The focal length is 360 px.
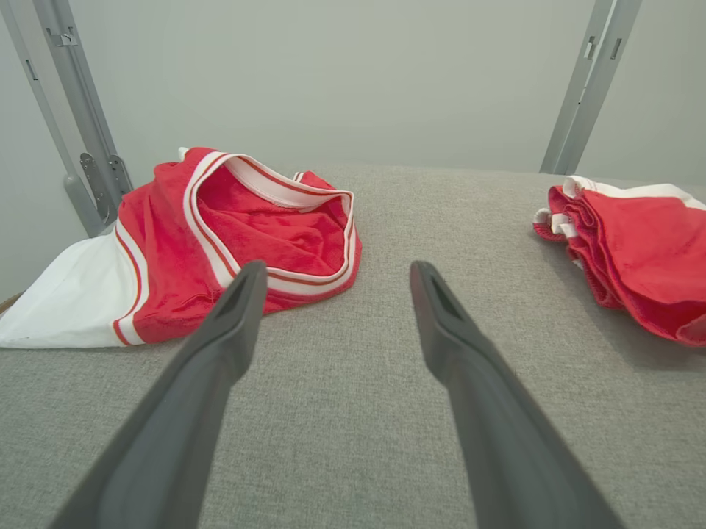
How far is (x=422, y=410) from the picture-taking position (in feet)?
0.670

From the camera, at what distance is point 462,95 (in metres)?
0.704

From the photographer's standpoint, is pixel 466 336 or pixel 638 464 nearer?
pixel 466 336

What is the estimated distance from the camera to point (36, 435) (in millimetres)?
184

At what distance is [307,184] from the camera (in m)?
0.319

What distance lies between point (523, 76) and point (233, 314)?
783 millimetres

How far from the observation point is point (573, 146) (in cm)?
76.1

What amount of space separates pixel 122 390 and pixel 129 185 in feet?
2.625

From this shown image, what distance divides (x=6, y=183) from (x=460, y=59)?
0.827m

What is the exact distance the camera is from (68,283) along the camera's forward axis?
0.898 feet

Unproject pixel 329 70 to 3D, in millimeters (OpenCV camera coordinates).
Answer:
(-44, -376, 683)

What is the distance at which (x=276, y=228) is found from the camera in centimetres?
27.8

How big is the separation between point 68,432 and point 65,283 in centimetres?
14.0

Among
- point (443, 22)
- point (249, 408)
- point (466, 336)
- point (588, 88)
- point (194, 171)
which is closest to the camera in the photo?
point (466, 336)

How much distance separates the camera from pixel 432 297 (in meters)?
0.092

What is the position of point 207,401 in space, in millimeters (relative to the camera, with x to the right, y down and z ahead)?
(-28, 26, 68)

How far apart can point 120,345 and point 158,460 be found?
0.650 feet

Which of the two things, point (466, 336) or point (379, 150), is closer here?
point (466, 336)

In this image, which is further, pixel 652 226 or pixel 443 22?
pixel 443 22

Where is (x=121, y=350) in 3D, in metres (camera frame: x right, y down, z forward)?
(-0.151, 0.057, 0.225)

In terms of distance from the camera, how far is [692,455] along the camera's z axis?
19.1 centimetres

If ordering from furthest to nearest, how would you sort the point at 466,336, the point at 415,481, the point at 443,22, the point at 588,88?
the point at 588,88, the point at 443,22, the point at 415,481, the point at 466,336

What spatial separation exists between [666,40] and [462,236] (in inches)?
26.29
